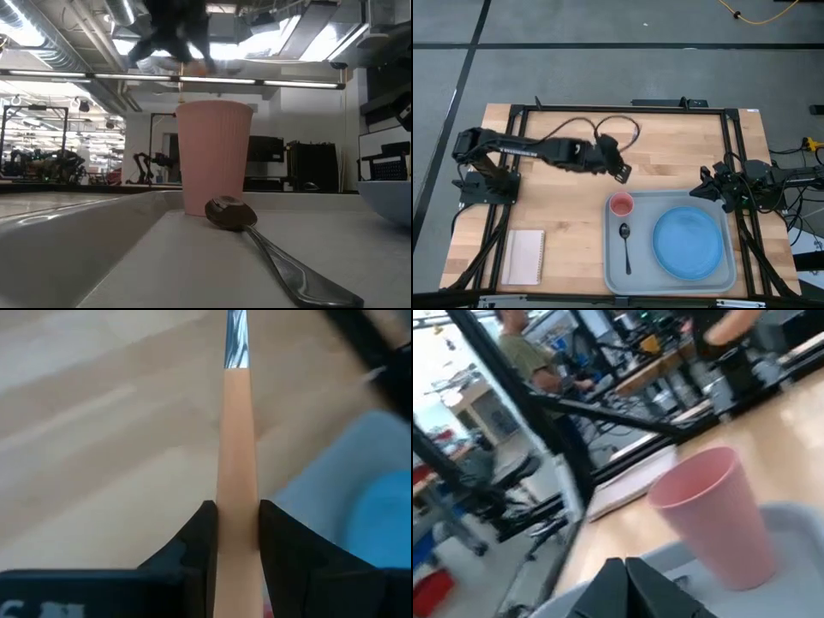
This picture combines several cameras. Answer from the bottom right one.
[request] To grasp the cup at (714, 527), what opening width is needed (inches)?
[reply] 2.5 in
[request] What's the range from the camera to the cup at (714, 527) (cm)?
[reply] 29.8 cm
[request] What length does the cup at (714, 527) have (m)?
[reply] 0.122 m
